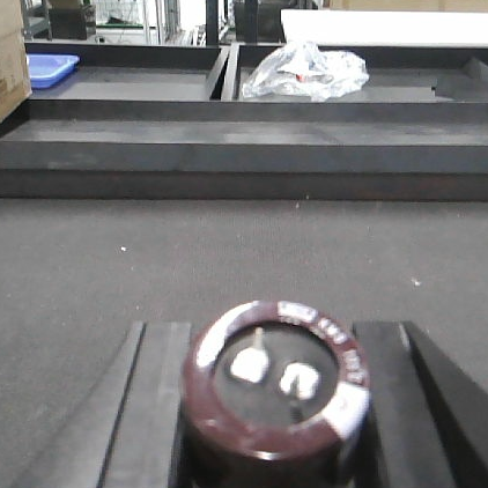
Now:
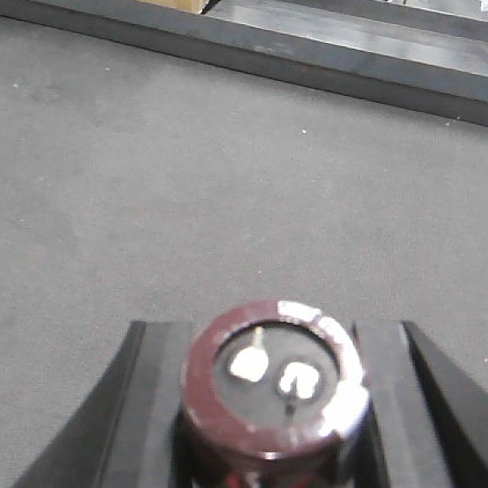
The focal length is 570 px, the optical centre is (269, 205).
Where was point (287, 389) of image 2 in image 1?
moved
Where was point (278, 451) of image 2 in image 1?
moved
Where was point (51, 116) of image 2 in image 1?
out of view
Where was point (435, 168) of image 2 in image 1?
[293, 256]
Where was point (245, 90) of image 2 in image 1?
[46, 218]
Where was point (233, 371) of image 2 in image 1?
moved
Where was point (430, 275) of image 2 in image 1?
hidden
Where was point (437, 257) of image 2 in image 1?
hidden
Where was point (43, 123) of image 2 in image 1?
out of view
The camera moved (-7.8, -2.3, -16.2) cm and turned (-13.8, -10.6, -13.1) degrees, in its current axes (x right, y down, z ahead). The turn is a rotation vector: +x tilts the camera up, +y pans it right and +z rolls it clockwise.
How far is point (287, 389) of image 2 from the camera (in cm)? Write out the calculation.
In image 1: it moved, so can't triangulate
Depth by eye ≈ 9.0 cm
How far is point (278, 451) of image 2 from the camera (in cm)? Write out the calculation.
In image 1: it moved, so can't triangulate
Depth by eye ≈ 8.1 cm
